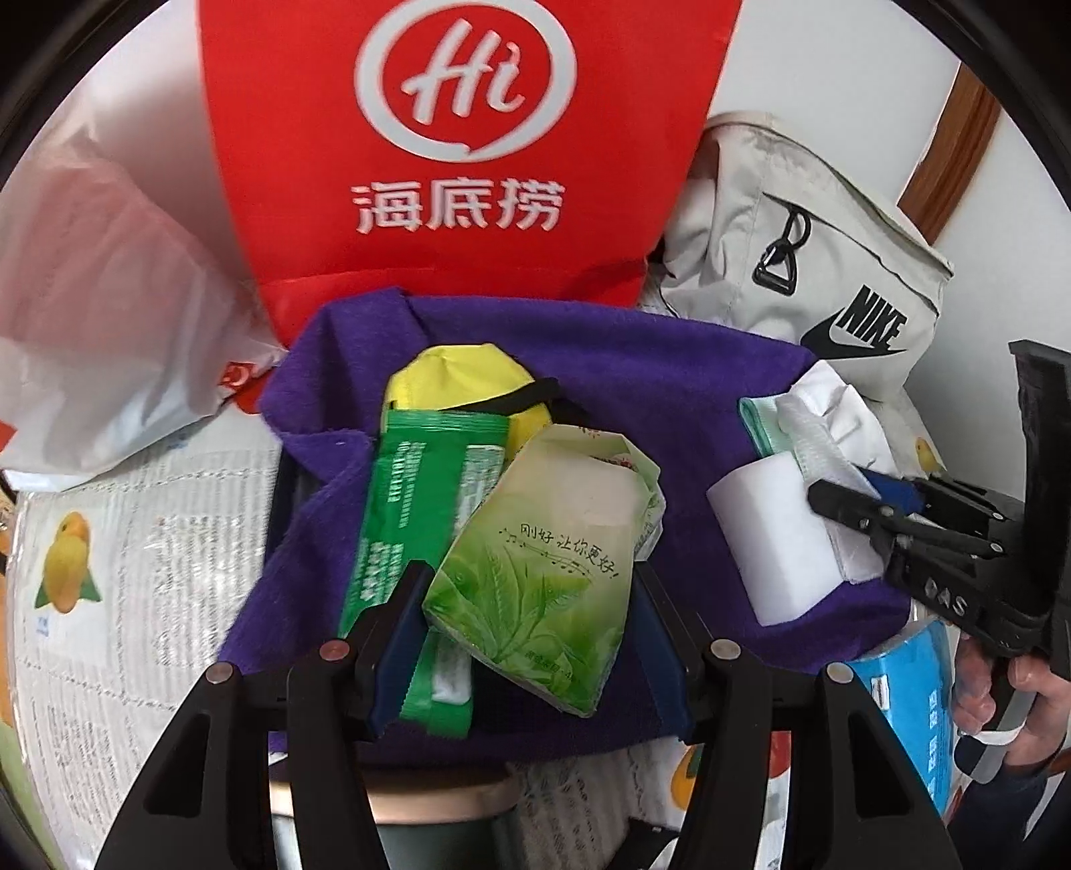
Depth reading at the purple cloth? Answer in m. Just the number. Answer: 0.241
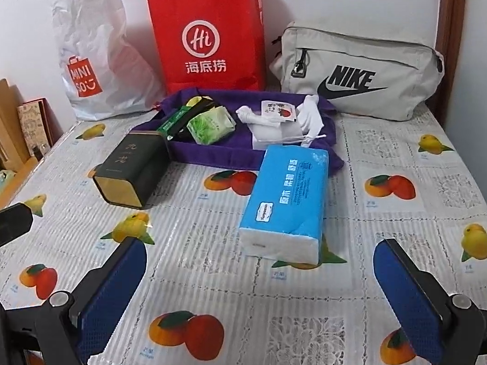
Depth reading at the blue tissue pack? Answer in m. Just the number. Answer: 0.298
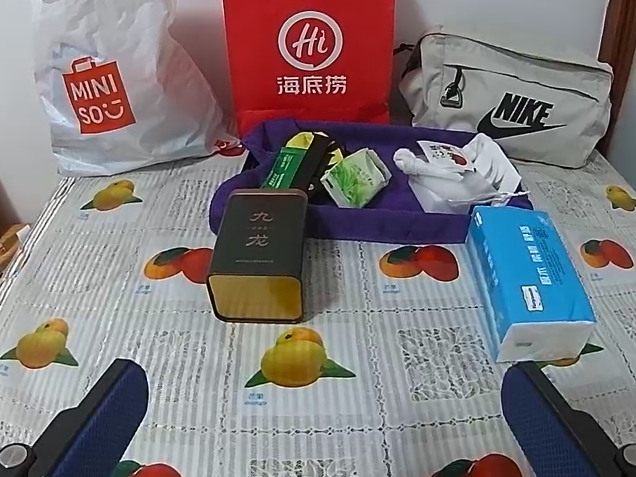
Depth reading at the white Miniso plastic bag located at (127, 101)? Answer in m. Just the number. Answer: 0.472
